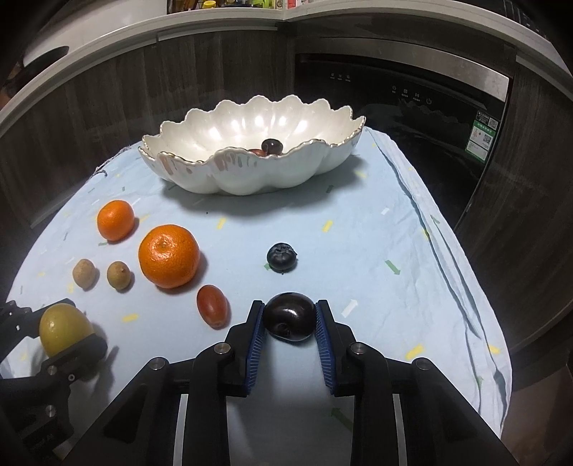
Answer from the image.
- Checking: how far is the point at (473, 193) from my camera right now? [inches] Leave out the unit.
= 11.5
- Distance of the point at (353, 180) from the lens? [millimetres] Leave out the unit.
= 246
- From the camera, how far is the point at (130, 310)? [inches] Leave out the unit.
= 5.1
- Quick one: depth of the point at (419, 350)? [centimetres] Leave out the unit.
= 10.9
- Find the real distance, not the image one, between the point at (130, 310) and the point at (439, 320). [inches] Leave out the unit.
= 8.8
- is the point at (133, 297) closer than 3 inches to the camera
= No
